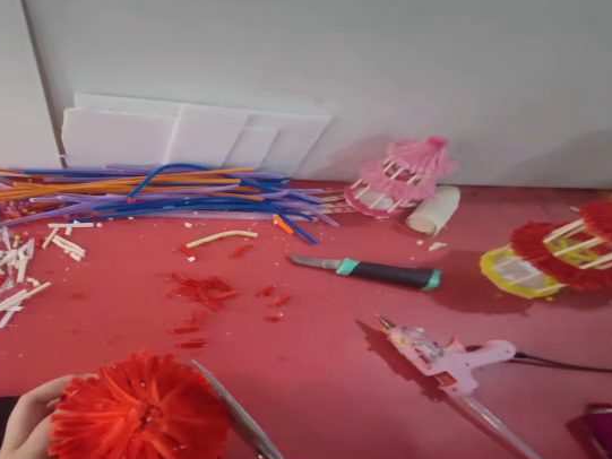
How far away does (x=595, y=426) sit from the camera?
423 millimetres

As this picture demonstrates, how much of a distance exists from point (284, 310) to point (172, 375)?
214 mm

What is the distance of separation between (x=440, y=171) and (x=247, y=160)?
0.757 ft

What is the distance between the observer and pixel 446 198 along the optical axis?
0.631 m

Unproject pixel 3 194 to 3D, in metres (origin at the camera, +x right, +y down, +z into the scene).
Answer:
(-0.344, -0.066, 0.357)

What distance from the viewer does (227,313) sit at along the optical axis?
371 mm

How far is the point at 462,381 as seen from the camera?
39.0cm

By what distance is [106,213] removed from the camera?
16.14 inches

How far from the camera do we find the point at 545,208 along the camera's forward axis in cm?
75.6

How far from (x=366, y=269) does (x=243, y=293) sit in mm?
168

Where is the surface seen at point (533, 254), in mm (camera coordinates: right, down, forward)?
(246, 48, 524)

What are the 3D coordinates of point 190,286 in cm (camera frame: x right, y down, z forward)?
(-12.2, 7.9, 37.7)

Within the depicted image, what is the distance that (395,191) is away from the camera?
21.60 inches

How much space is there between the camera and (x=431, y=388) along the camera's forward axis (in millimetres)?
394

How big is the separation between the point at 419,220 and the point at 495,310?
182mm

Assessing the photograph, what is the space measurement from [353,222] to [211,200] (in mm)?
206

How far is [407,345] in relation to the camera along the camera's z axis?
40.3 cm

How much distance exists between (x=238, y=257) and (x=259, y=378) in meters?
0.190
